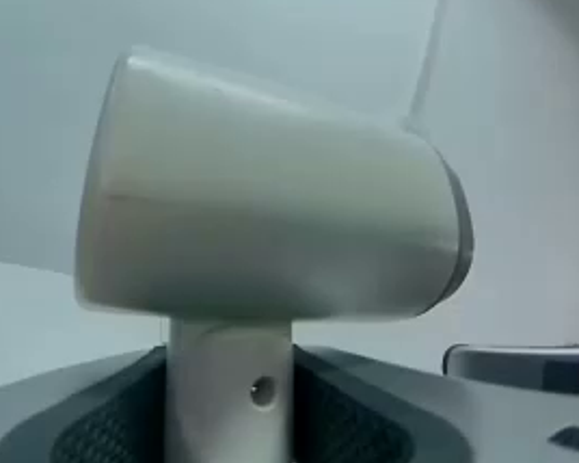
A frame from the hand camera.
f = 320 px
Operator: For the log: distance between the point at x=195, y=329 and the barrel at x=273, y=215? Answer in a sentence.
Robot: Between the point at x=195, y=329 and the barrel at x=273, y=215, the distance is 42 mm.
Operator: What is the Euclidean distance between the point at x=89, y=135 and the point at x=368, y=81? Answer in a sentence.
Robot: As the crow flies, the point at x=89, y=135 to the point at x=368, y=81 is 671 mm.
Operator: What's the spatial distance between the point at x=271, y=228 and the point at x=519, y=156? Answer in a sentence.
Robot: The real-world distance between the point at x=271, y=228 and the point at x=519, y=156 is approximately 1096 mm.
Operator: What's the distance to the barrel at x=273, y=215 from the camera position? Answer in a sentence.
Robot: From the lens, the barrel at x=273, y=215 is about 78 mm away.
